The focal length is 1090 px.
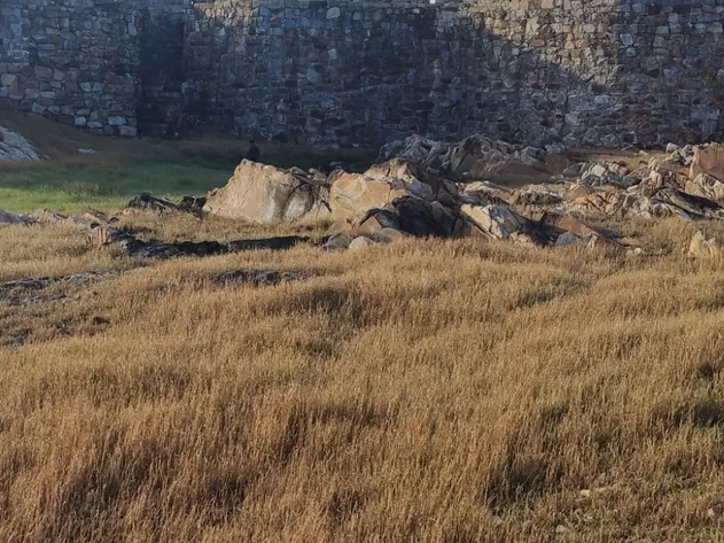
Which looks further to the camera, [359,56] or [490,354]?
[359,56]

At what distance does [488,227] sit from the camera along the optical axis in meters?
13.1

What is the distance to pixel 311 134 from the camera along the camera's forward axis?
28.8 m

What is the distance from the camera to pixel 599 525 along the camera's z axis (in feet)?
16.1

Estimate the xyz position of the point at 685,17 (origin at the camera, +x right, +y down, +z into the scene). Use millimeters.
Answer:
(7402, -5798, 24763)

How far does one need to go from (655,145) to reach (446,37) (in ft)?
20.3

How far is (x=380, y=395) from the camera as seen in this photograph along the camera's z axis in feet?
21.6

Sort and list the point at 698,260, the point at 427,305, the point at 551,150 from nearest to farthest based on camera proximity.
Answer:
the point at 427,305 → the point at 698,260 → the point at 551,150

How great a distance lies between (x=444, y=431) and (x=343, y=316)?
314 centimetres

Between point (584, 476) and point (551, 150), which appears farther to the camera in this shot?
point (551, 150)

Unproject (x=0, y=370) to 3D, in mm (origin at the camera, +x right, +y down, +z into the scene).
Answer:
(-2396, 655, 7325)

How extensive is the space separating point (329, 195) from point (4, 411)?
29.7 feet

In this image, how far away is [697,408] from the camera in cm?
615

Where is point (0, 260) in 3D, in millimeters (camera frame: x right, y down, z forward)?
(-3918, -125, 11969)

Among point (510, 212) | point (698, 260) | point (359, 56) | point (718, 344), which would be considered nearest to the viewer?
point (718, 344)

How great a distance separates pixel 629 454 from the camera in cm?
566

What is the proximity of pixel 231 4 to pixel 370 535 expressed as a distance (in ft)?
84.9

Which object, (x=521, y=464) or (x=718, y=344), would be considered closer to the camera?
(x=521, y=464)

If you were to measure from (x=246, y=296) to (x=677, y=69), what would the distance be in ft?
59.9

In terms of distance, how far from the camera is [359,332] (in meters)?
8.44

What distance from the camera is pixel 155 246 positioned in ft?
41.2

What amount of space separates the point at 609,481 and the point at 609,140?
68.8ft

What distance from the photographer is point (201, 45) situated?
2989cm
